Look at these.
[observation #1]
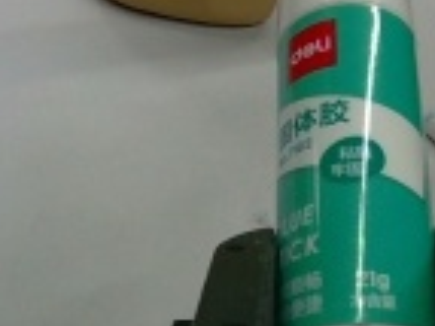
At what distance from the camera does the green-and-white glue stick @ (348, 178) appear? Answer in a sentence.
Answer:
I'd estimate 83 millimeters.
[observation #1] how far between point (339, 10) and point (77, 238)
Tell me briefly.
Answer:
approx 113 millimeters
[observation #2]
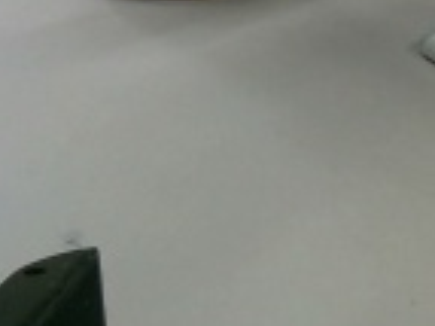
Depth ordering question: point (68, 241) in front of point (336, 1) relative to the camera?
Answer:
yes
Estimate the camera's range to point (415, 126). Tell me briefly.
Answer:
Maybe 243 millimeters.
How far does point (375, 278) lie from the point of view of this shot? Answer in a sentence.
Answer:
I'd estimate 187 millimeters.
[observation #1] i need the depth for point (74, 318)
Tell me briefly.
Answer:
About 168 millimeters.
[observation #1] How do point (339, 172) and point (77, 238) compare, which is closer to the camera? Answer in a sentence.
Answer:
Point (339, 172) is nearer the lens.
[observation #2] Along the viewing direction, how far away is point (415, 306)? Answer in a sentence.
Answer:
The camera is 181 millimeters from point (415, 306).
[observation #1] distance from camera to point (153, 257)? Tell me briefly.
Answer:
Depth: 187 millimeters.
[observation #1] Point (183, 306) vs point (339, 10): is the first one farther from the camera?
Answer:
yes
